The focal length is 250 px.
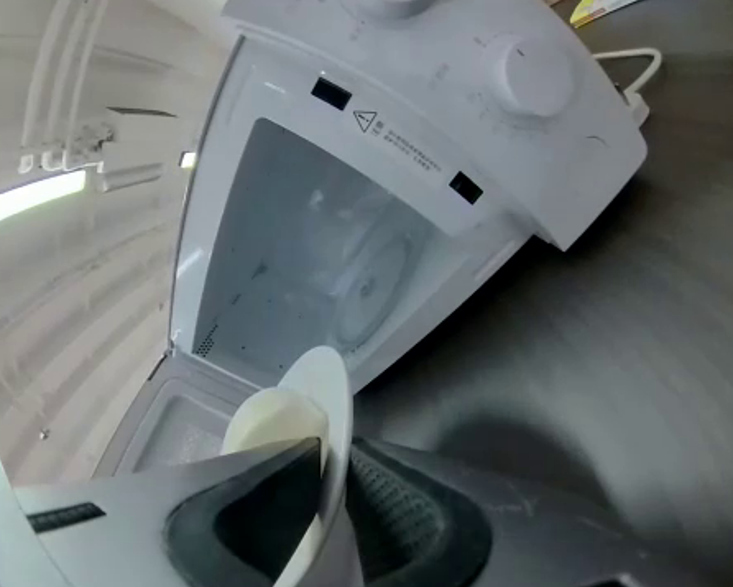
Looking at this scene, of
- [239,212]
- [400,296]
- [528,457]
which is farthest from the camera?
[400,296]

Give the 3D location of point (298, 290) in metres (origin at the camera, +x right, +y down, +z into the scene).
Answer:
(-0.138, -0.008, 0.489)

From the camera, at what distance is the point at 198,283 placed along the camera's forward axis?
0.21 m

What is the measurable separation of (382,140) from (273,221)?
33.1 cm

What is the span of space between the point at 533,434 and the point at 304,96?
0.24 meters

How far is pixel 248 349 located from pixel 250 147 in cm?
26.9

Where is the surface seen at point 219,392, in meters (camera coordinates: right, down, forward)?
(-0.182, 0.122, 0.261)

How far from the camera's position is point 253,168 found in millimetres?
177

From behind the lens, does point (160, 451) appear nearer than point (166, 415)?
Yes

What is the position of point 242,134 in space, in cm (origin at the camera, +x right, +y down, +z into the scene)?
(-8.0, -11.0, 14.1)

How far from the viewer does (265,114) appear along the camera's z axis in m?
0.14

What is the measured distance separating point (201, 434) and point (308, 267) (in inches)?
14.23

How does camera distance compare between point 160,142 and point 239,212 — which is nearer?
point 239,212

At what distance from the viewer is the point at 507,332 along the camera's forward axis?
0.586 ft

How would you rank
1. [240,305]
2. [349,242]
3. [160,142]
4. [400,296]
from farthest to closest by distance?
[160,142]
[349,242]
[240,305]
[400,296]

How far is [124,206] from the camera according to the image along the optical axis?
2324 mm

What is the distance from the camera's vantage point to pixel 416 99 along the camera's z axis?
110mm

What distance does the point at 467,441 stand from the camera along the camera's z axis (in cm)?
15.3

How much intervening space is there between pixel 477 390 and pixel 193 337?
30.1 centimetres

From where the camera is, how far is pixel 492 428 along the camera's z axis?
0.14m

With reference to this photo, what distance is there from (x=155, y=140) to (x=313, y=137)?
3056 millimetres

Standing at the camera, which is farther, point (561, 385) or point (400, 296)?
point (400, 296)

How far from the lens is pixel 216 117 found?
0.13 m
